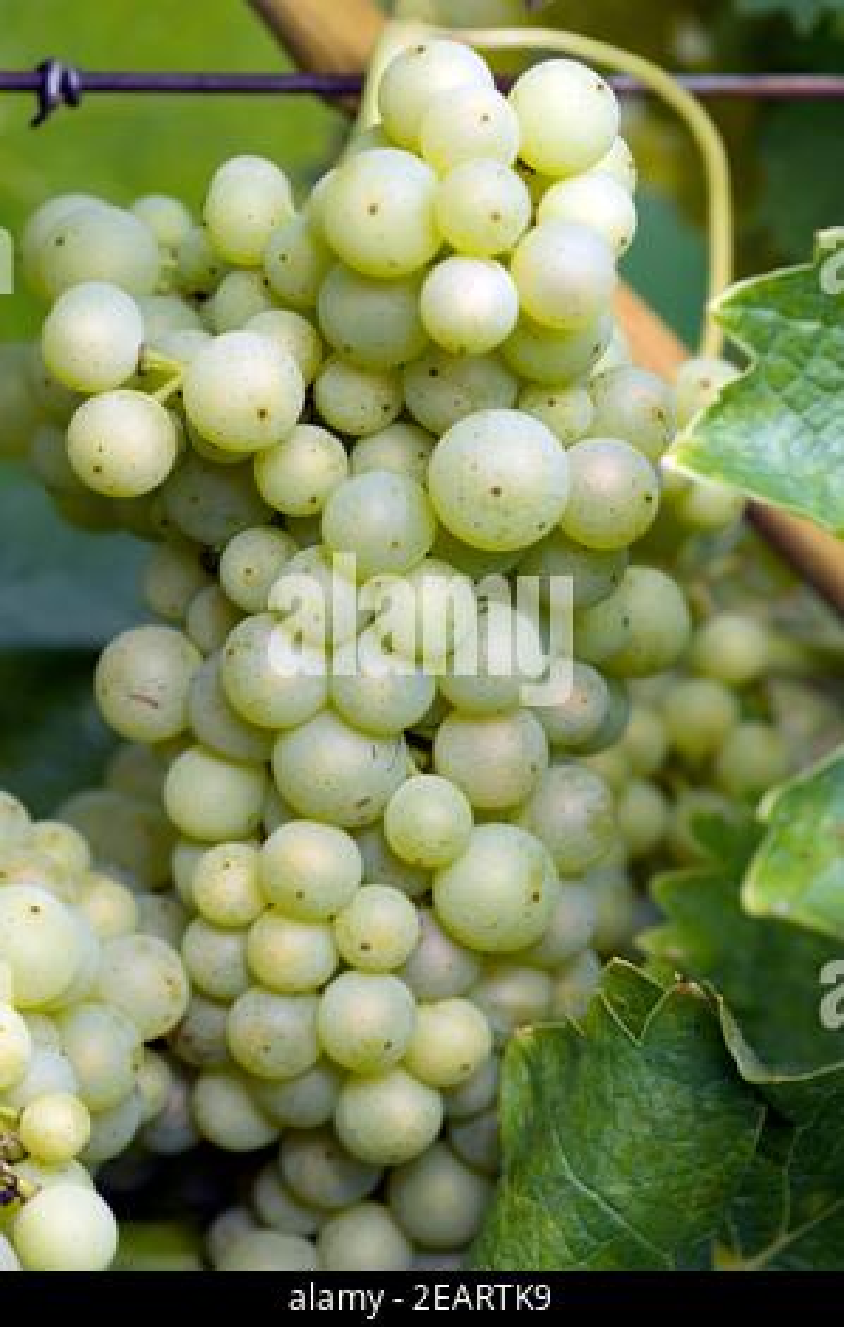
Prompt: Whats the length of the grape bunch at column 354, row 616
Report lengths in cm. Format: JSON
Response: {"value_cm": 15.1}

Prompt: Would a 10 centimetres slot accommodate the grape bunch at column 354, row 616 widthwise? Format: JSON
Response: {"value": true}

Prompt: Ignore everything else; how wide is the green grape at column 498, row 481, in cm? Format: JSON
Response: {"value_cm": 1.7}

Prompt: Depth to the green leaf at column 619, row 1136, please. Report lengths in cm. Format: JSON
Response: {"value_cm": 44.2}

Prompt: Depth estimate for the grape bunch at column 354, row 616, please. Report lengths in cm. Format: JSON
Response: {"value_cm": 44.4}

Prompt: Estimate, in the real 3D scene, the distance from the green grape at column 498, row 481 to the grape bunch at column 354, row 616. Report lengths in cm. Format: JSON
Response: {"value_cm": 2.6}

